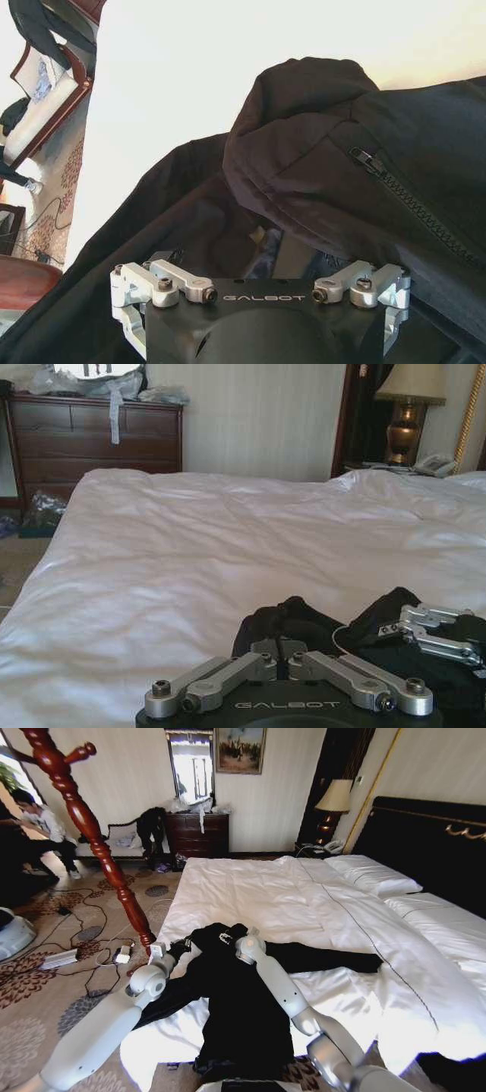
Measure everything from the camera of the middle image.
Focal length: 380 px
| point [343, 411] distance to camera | 3.63 metres |
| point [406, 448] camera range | 2.52 metres |
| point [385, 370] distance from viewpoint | 3.50 metres |
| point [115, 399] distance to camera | 2.68 metres |
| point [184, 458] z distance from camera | 3.47 metres |
